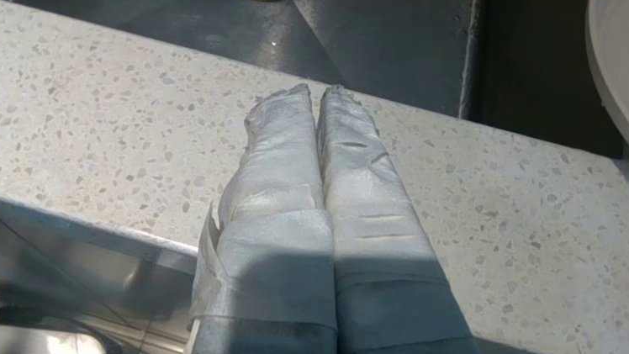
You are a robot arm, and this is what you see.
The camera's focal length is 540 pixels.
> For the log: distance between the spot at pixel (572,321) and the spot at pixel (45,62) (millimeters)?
~262 millimetres
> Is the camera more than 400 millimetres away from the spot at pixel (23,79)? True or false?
false
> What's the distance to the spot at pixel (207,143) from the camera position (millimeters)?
~245 millimetres
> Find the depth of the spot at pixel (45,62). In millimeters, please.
~251 millimetres
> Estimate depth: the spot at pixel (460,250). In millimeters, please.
~242 millimetres
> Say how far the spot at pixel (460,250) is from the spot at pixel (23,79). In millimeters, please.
~217 millimetres
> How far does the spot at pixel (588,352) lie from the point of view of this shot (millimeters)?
~229 millimetres
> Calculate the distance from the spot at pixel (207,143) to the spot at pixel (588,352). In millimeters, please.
~178 millimetres
